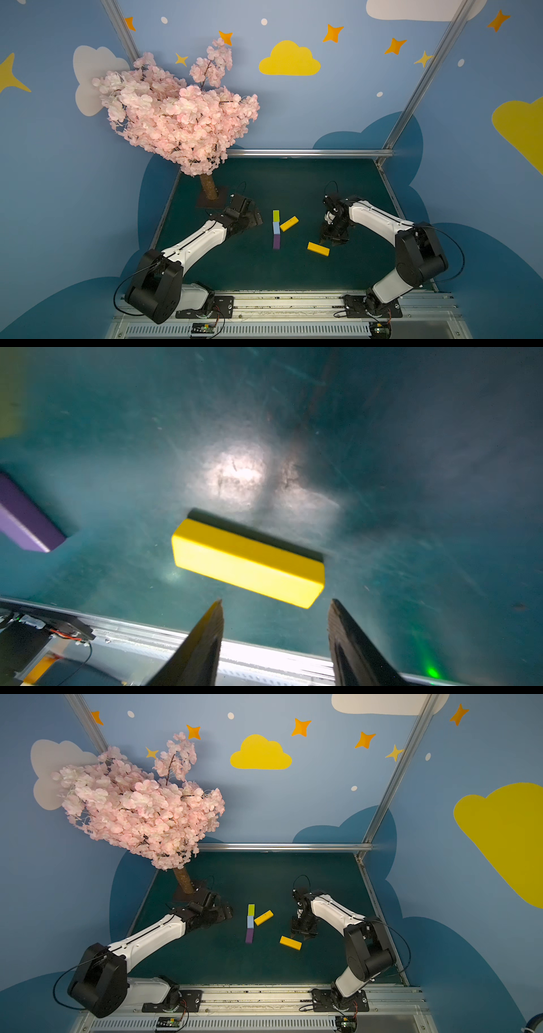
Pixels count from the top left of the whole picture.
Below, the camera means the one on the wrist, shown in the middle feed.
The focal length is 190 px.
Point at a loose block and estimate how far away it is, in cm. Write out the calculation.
Position in the image: (246, 564)
Edges: (171, 538), (322, 588)
Size in the image = √((322 − 171)² + (588 − 538)²) = 159 px
Actual size ≈ 8.9 cm
Distance = focal length × actual size / size in the image = 190 × 8.9 / 159 = 10.6 cm
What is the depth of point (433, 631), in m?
0.14
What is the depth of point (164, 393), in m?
0.08
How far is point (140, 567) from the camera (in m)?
0.17
